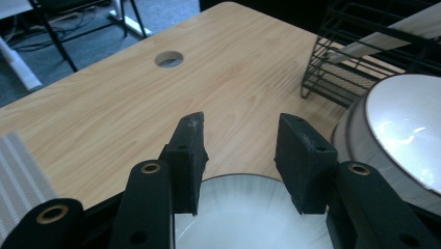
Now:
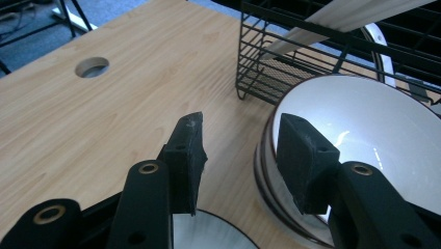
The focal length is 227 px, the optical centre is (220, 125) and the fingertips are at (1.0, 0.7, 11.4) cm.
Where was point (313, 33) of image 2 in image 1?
[394, 38]
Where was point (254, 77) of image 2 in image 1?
[316, 80]
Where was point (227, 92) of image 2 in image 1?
[290, 91]
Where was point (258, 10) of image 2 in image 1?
[338, 15]
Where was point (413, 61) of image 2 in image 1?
out of view
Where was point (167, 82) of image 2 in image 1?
[236, 77]
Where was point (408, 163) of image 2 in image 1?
out of view
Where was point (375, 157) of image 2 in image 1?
out of view
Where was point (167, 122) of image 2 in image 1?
[237, 111]
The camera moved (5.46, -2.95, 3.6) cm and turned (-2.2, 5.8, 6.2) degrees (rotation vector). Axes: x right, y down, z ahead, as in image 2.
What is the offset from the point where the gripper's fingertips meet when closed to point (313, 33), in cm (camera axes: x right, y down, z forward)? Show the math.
Match in image 1: (394, 38)
Lens distortion: small
Corrected for the turn = (394, 38) rotated by (2.2, -5.8, -6.2) degrees = (352, 18)
Disparity in x = 352 − 313 = 39 px
Pixels from centre = 352 − 220 = 132 px
Depth = (focal length × move right − pixels from centre × move ahead) ÷ disparity = (227 × 5.46 − 132 × 3.6) ÷ 39 = (1239.42 − 475.2) ÷ 39 = 764.22 ÷ 39 = 19.6 cm
Right of the camera = (x − centre x) × depth ÷ focal length = (313 − 220) × 19.6 ÷ 227 = 8.0 cm
Down from the camera = (y − centre y) × depth ÷ focal length = (33 − 125) × 19.6 ÷ 227 = -7.9 cm
Offset = (right, down, depth) − fingertips = (8.0, -7.9, 19.6) − (1.0, 0.7, 11.4) = (7.0, -8.6, 8.2) cm
Between the fingers? no
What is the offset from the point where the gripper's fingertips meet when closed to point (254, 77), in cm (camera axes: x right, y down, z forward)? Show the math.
Match in image 1: (316, 80)
Lens distortion: small
Corrected for the turn = (316, 80) rotated by (2.2, -5.8, -6.2) degrees = (285, 64)
Disparity in x = 285 − 254 = 31 px
Pixels from centre = 285 − 220 = 65 px
Depth = (focal length × move right − pixels from centre × move ahead) ÷ disparity = (227 × 5.46 − 65 × 3.6) ÷ 31 = (1239.42 − 234) ÷ 31 = 1005.42 ÷ 31 = 32.4 cm
Right of the camera = (x − centre x) × depth ÷ focal length = (254 − 220) × 32.4 ÷ 227 = 4.9 cm
Down from the camera = (y − centre y) × depth ÷ focal length = (77 − 125) × 32.4 ÷ 227 = -6.9 cm
Offset = (right, down, depth) − fingertips = (4.9, -6.9, 32.4) − (1.0, 0.7, 11.4) = (3.9, -7.6, 21.0) cm
Between the fingers? no
